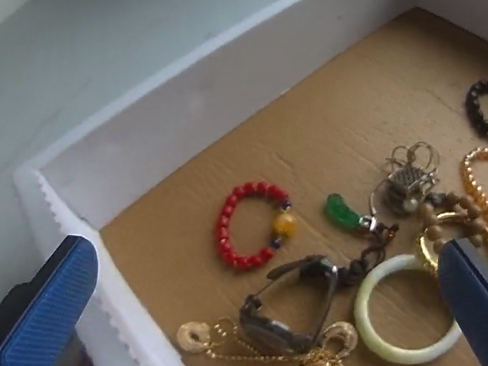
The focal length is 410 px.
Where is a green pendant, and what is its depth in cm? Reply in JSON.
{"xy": [336, 210], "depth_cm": 30.2}
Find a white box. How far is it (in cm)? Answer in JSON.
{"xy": [103, 165], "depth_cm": 29.1}
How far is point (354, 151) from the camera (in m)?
0.34
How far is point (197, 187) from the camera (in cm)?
34.0
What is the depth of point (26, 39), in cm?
60.1
